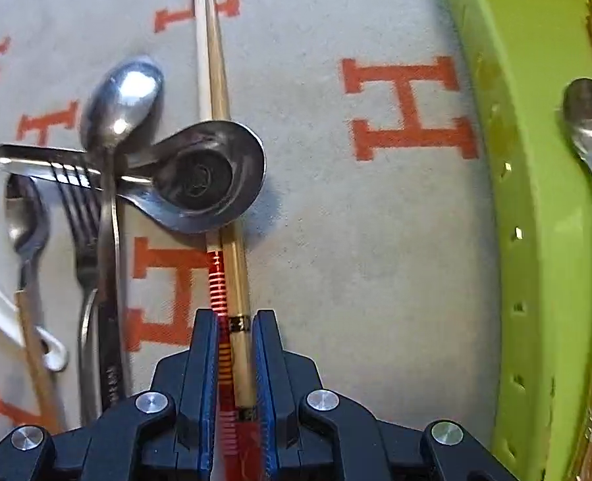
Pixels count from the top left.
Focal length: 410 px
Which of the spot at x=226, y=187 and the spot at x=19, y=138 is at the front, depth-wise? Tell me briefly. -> Pretty sure it's the spot at x=226, y=187.
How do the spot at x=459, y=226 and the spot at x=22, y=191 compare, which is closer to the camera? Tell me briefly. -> That's the spot at x=459, y=226.
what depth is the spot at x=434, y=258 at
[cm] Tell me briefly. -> About 12.6 cm from the camera.
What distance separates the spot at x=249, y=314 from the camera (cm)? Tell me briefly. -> About 13.1 cm.
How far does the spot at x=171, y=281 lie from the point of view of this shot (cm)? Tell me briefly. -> Close to 14.1 cm.
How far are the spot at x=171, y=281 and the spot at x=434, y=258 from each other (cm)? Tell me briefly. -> About 9.1 cm, straight-line.
